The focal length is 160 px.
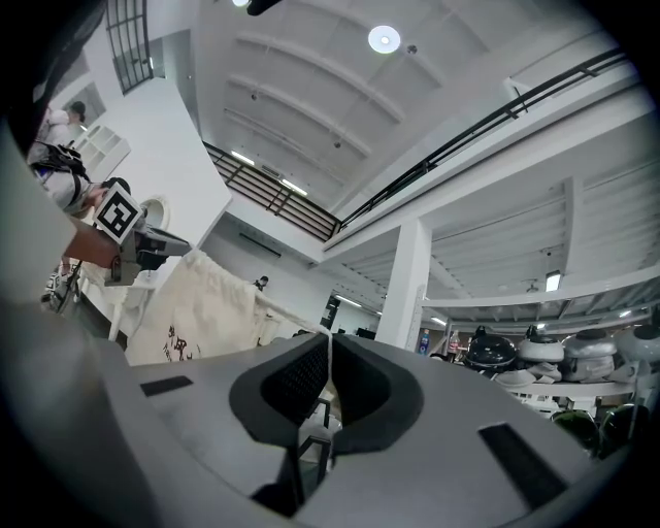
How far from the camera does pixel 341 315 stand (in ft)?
20.762

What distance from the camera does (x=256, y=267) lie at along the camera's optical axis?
3.882m

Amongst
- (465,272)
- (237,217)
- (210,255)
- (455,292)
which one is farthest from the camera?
(210,255)

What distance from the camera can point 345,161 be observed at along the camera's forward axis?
15.750ft

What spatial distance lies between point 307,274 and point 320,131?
4.479 meters

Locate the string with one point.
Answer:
(284,315)

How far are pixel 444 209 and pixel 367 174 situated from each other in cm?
322.2

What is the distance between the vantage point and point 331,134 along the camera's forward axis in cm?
409.4

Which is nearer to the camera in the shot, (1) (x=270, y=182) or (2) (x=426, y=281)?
(2) (x=426, y=281)

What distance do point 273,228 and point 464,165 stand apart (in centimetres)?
323.3

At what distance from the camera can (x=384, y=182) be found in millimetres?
4993

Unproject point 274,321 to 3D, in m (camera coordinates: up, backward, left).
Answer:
(-1.600, -3.653, 1.471)

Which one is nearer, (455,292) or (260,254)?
(455,292)

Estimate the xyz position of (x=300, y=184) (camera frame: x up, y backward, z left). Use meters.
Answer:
(3.243, -6.414, 1.426)

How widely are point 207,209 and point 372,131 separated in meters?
4.619

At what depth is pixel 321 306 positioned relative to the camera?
4.537 meters

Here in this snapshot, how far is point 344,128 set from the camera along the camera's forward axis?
388.1 cm

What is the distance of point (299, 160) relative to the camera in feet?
17.388

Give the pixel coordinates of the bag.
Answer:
[197, 304]
